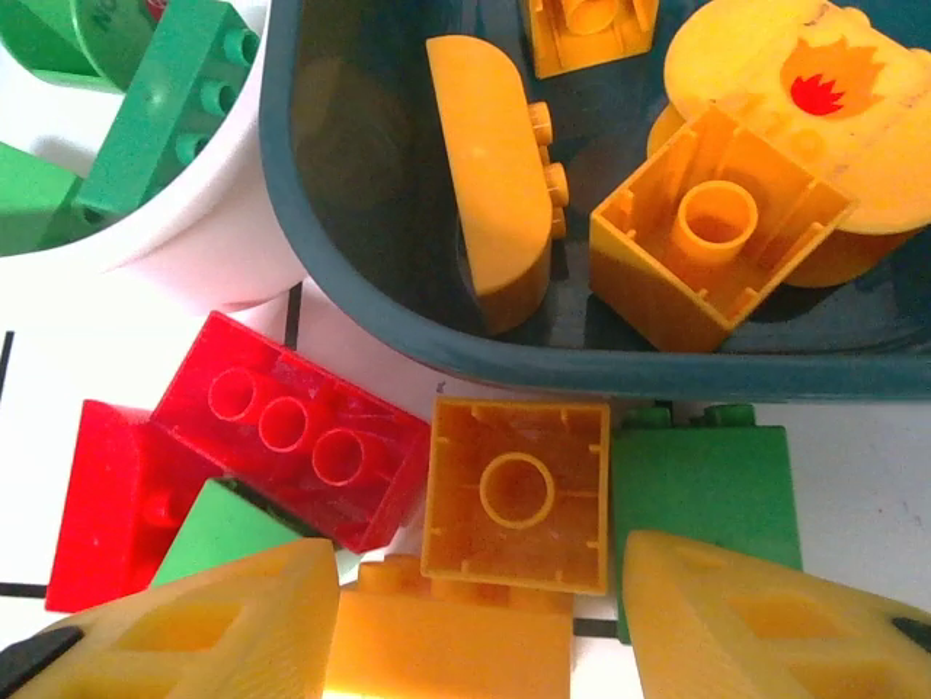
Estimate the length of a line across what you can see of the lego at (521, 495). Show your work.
Actual size: about 3.1 cm
Opposite edges: (514, 586), (530, 402)
Size in the image = sqrt((530 - 514)^2 + (586 - 402)^2) = 185 px
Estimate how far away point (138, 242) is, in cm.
10.1
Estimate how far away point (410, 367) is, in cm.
15.3
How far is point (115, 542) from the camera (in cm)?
12.5
